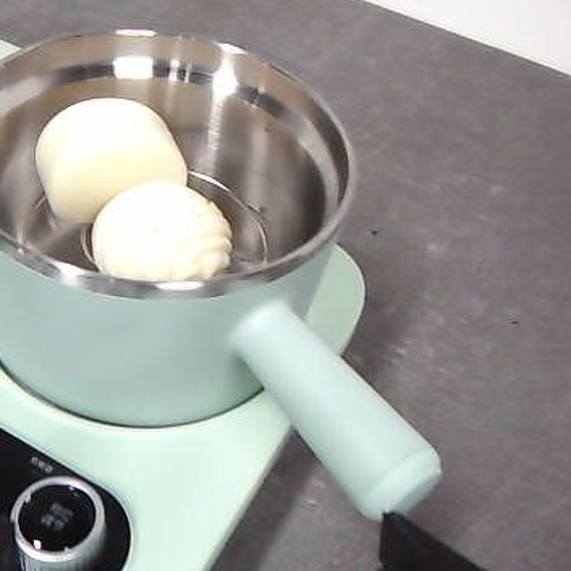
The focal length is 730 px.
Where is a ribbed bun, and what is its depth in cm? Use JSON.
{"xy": [160, 232], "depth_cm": 28.1}
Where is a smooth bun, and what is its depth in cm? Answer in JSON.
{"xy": [107, 152], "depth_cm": 30.3}
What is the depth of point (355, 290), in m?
0.365
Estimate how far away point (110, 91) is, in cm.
33.2
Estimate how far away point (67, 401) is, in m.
0.298
